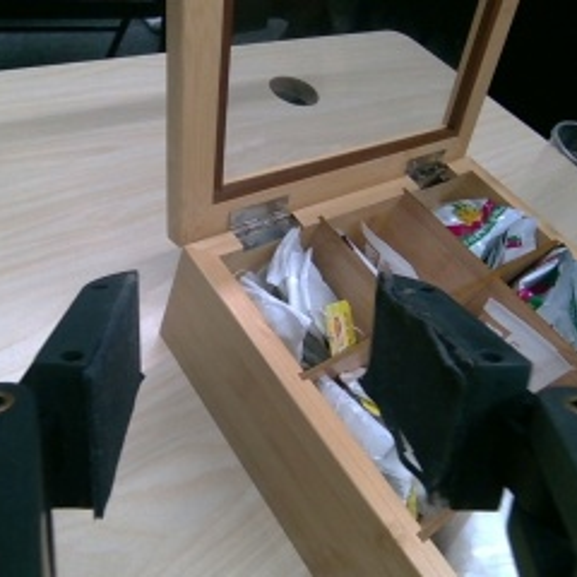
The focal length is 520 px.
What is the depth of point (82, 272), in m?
0.31
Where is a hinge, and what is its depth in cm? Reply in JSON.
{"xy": [260, 222], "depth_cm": 26.3}
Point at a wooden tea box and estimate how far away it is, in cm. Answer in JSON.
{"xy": [318, 116], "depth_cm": 26.8}
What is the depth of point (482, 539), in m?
0.20
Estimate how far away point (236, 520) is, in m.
0.24
